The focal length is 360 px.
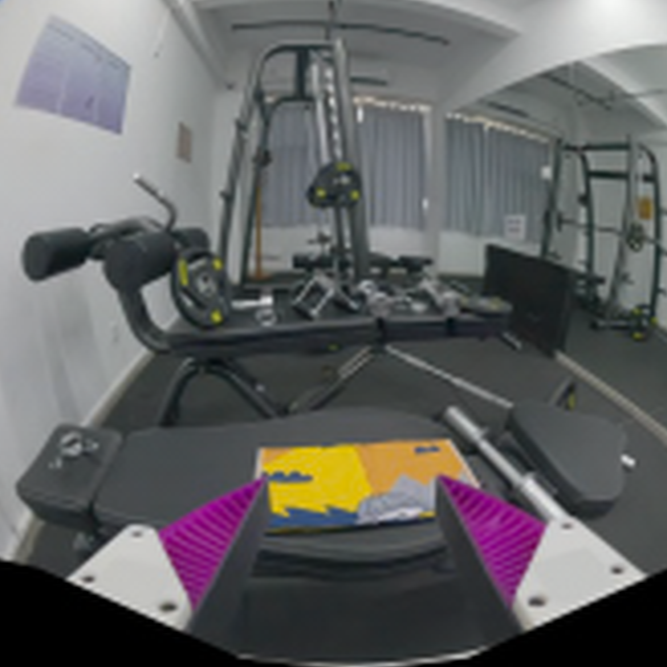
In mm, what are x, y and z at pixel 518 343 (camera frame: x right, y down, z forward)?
(1457, 69, 2548)

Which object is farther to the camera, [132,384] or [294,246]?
[294,246]

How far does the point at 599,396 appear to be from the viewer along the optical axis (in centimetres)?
178.2

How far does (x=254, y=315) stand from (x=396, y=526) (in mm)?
844

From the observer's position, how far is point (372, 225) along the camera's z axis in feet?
16.070

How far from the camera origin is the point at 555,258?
4.490 metres

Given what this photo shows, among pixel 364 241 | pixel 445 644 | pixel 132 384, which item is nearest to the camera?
pixel 445 644

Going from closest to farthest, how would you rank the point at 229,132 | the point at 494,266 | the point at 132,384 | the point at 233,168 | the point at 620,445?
the point at 620,445 → the point at 132,384 → the point at 233,168 → the point at 494,266 → the point at 229,132

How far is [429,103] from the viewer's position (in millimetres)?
4056

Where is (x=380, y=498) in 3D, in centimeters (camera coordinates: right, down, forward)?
(6.8, 24.7, 49.3)

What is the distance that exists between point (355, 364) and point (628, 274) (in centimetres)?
373.1

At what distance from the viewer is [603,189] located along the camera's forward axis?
147.34 inches

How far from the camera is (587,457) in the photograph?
0.561 meters

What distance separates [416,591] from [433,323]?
0.861 meters

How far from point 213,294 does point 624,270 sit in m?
3.900

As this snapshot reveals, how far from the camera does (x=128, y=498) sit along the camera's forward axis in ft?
1.547

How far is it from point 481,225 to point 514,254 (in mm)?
2509

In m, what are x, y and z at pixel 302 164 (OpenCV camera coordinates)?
(-0.438, -2.301, 4.464)

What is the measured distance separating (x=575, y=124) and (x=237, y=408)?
618.7 centimetres

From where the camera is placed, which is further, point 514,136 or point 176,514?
point 514,136

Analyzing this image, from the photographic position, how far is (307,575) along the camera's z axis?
16.11 inches

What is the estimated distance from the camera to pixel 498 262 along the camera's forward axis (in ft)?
10.154

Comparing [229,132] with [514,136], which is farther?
[514,136]
